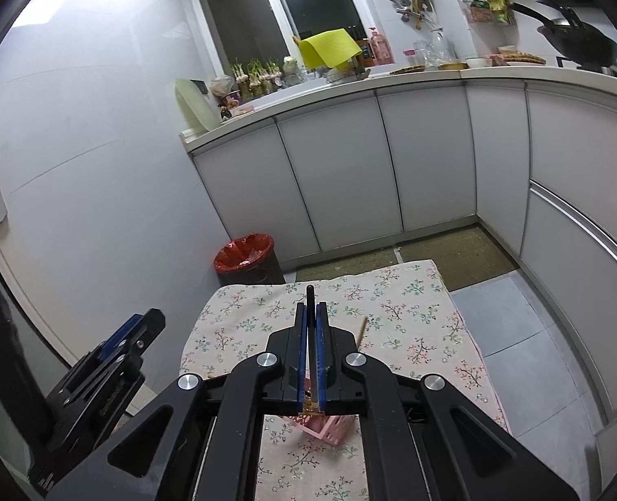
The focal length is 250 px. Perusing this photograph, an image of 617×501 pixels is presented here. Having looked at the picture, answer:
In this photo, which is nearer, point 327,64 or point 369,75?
point 327,64

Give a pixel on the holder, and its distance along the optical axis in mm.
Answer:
(325, 429), 259 mm

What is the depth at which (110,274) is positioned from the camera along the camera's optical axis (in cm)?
49.4

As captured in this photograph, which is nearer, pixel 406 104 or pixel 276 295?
pixel 276 295

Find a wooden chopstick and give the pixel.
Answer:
(362, 329)

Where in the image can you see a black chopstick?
(310,299)

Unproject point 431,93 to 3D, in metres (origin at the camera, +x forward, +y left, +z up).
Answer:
(0.773, -0.488, 0.628)

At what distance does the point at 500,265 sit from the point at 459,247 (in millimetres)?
231

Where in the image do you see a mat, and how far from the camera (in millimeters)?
[456, 252], 1014 millimeters

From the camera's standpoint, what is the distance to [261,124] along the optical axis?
2.934 feet

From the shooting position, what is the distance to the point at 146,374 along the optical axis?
510 mm

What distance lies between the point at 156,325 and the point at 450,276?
1.033 m

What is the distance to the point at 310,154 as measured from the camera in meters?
0.957

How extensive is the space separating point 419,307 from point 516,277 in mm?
672

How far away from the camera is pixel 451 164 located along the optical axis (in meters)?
0.928

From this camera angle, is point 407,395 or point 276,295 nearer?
point 407,395

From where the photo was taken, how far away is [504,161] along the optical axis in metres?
0.675

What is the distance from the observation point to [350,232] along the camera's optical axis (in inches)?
45.31

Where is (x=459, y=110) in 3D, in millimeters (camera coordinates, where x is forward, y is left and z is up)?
(792, -626, 585)

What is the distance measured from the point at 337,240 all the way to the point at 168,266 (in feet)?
2.462

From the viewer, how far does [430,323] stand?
44.0 centimetres
